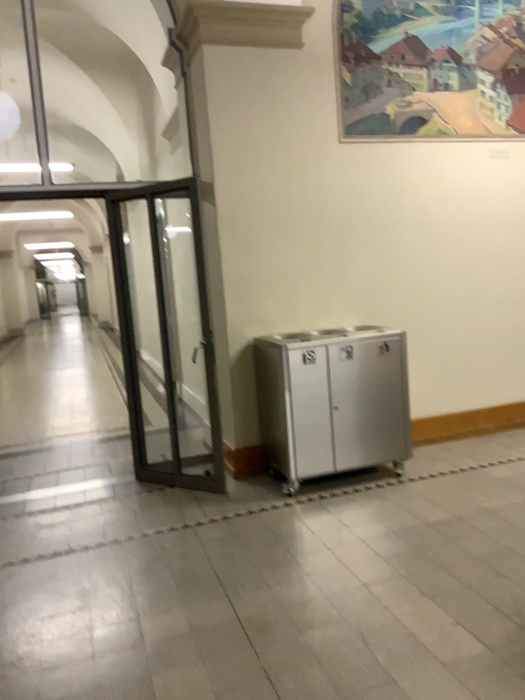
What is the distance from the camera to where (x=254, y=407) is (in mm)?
4273

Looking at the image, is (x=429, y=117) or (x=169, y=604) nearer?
(x=169, y=604)

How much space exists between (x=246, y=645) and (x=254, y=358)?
2186 millimetres

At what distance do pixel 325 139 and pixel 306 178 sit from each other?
0.32 metres

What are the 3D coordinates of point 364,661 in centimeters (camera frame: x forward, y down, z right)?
(214, 117, 38)

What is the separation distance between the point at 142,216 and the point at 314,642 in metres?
3.20

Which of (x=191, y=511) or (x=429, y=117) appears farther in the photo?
(x=429, y=117)

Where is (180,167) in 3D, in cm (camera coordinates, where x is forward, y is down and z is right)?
(486, -146, -67)

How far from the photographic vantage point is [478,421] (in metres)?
4.82

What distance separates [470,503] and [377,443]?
695 mm

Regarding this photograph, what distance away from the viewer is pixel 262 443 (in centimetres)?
432

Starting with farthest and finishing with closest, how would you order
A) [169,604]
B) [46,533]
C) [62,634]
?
1. [46,533]
2. [169,604]
3. [62,634]

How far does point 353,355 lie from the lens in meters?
3.80

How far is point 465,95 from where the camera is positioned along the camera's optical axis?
179 inches

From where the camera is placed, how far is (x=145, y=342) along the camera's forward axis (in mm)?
4312

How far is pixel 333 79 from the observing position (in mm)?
4227

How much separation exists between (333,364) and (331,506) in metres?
0.89

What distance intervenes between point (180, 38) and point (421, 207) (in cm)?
221

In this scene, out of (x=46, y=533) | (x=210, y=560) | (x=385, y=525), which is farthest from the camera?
(x=46, y=533)

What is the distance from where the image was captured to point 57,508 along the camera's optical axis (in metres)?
3.89

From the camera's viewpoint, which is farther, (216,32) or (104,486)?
(104,486)

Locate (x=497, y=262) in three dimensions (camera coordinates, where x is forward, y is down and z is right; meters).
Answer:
(4.81, -0.66, 1.95)

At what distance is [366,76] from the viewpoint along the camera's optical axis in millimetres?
4305
